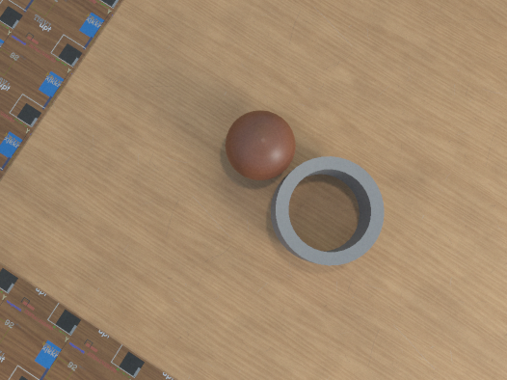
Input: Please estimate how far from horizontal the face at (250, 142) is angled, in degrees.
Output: 21 degrees
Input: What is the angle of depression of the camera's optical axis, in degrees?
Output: 84 degrees
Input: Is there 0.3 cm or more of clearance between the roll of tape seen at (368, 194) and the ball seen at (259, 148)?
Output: Yes
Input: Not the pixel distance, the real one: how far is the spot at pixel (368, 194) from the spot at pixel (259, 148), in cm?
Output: 11.1 cm
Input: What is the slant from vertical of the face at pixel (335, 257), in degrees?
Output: 90 degrees
